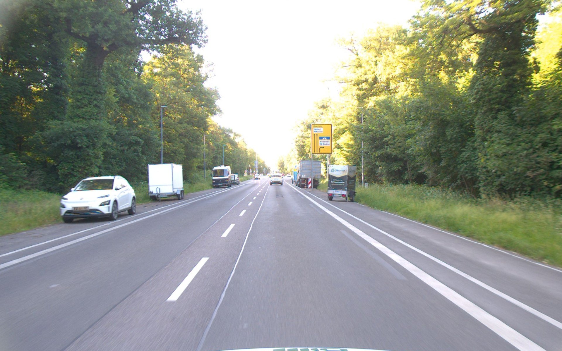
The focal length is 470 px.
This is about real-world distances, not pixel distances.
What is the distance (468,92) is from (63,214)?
837 inches

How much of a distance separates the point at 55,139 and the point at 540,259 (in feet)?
90.1

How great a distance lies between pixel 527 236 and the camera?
36.1 feet

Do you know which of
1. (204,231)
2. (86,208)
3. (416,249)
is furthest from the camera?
(86,208)

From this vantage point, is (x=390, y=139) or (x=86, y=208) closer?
(x=86, y=208)

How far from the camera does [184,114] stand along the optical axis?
6346 cm

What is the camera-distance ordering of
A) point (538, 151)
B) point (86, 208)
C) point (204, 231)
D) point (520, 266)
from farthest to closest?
point (538, 151), point (86, 208), point (204, 231), point (520, 266)

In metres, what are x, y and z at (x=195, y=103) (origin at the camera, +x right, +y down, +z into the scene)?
(-12.12, -8.83, 63.47)

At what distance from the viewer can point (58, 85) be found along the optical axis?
3281cm

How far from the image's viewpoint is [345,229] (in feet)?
44.7

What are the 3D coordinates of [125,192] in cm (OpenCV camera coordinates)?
(-629, 75, 1857)

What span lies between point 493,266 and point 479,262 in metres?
0.41

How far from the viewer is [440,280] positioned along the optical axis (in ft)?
23.4

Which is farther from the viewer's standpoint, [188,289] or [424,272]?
[424,272]

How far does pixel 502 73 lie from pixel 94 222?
18474mm

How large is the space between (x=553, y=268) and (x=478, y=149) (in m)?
16.9

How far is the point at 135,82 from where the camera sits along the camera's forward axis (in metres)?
53.1

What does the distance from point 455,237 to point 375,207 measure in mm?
11884

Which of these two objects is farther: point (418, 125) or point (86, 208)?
point (418, 125)

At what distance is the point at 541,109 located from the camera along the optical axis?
66.9ft

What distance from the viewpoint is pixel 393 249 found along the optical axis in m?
10.1

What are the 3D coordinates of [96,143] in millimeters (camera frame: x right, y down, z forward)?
(-12315, -1789, 30766)

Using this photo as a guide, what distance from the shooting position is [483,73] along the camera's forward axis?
2324cm
